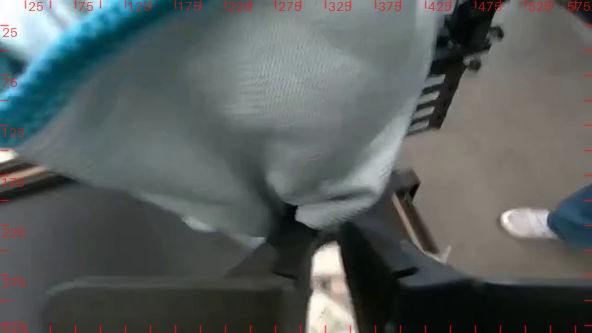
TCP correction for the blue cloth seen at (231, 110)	27 millimetres left; 43 millimetres up
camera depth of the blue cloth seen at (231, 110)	78 millimetres
